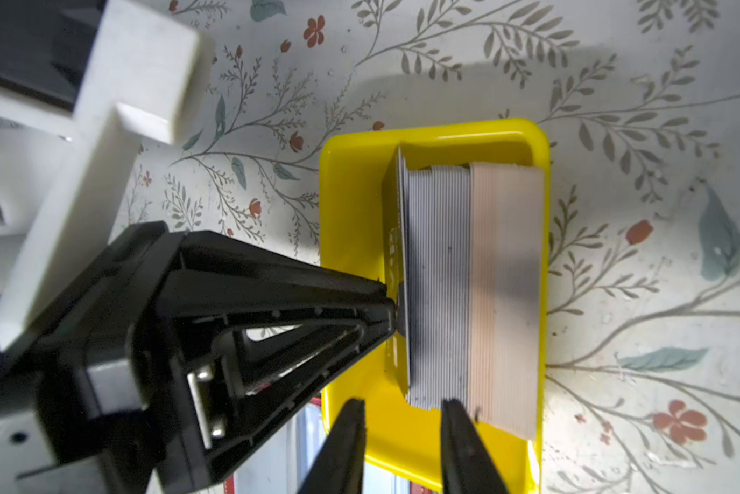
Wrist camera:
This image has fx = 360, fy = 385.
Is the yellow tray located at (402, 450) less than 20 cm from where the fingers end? Yes
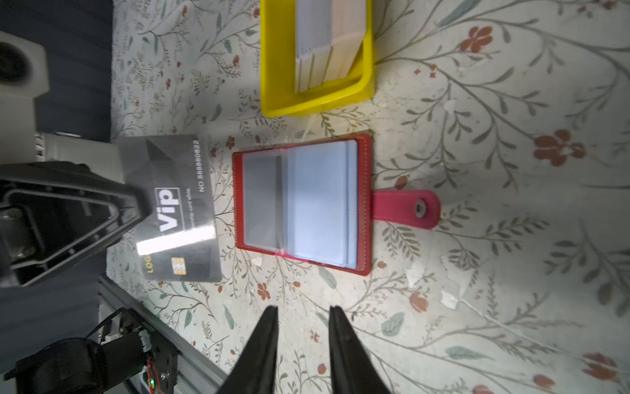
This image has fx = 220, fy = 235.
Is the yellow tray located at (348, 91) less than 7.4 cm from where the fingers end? No
